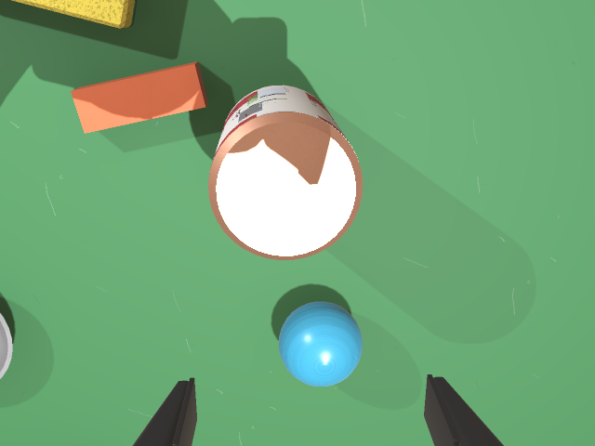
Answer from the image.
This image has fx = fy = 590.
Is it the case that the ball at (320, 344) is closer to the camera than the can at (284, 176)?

nope

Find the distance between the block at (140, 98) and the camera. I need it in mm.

Estimated at 350 mm.

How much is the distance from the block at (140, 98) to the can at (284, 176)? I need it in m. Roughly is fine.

Looks like 0.12 m.

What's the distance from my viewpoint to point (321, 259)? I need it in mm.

It's about 413 mm away.

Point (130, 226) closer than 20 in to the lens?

yep

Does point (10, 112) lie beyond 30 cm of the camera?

yep

